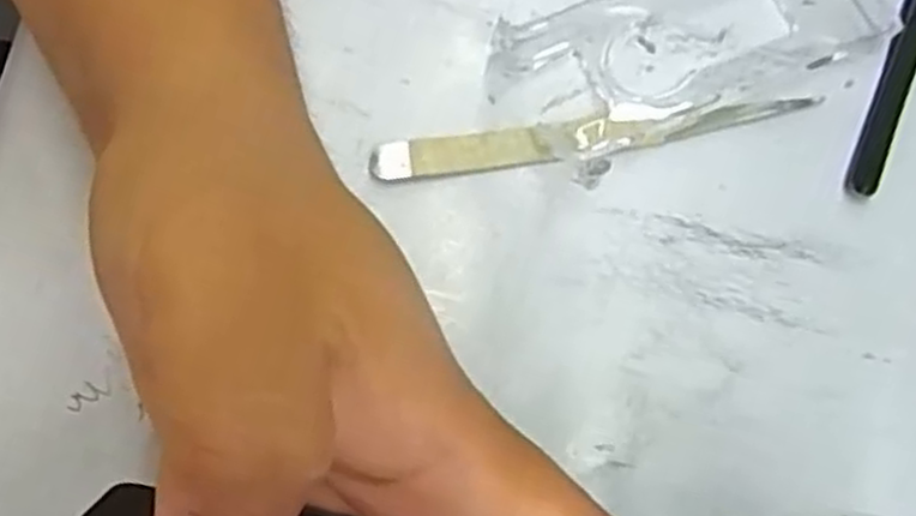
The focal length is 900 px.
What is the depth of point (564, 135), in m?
0.249
